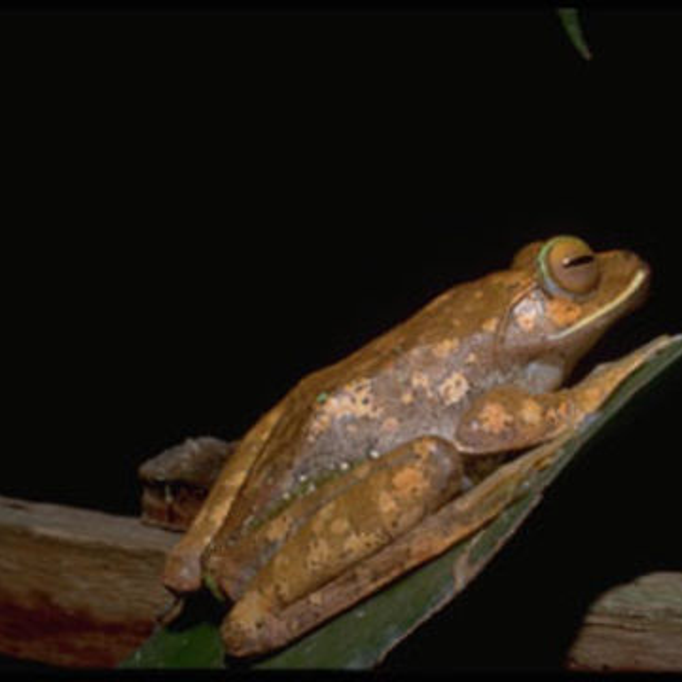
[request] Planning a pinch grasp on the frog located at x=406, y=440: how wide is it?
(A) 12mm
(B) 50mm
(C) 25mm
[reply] C
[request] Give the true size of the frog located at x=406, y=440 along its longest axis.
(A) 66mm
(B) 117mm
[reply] A
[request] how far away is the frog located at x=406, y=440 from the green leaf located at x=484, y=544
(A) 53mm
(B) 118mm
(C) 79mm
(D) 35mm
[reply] D
